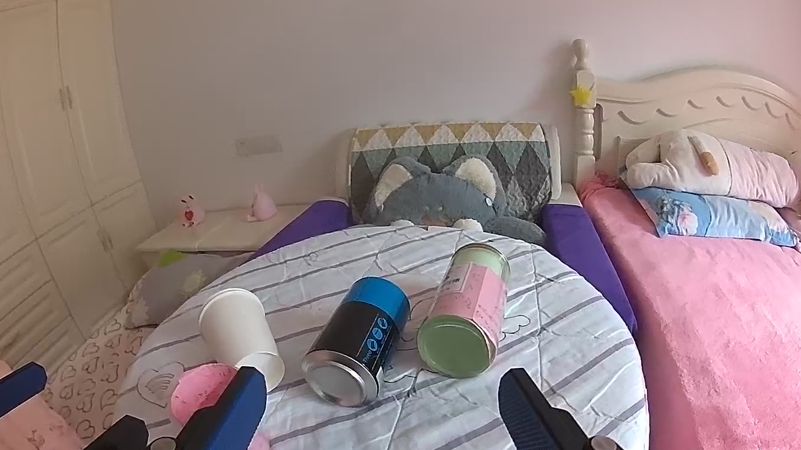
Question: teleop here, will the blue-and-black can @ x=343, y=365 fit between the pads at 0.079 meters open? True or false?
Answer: true

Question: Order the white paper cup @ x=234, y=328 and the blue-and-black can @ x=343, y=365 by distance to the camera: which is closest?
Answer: the blue-and-black can

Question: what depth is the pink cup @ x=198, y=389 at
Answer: approx. 24.8 centimeters

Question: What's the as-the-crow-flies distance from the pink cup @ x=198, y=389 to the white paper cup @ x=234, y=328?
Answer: approx. 7.6 centimeters

